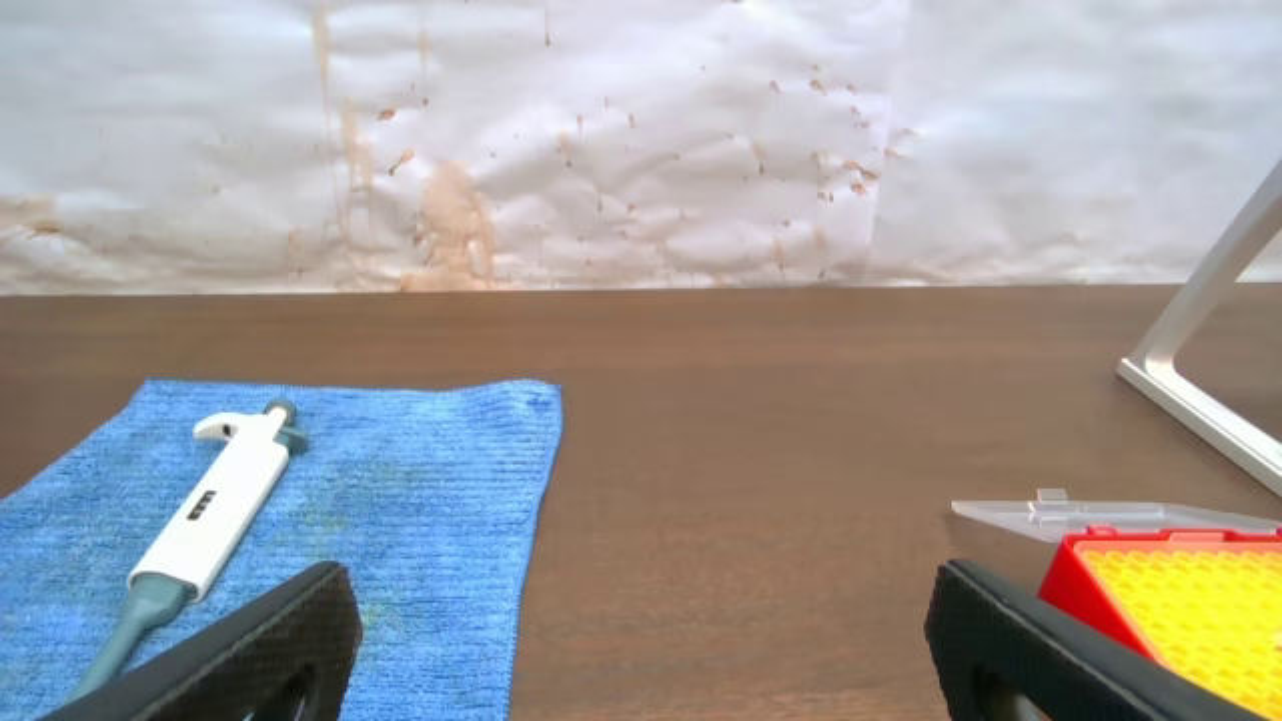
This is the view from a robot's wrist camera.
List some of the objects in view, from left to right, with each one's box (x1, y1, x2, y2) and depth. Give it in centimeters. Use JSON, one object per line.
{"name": "blue towel", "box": [0, 381, 561, 719], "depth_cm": 35.8}
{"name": "white pipette", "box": [70, 401, 306, 699], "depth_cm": 29.9}
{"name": "white metal stand", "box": [1118, 162, 1282, 497], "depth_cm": 47.3}

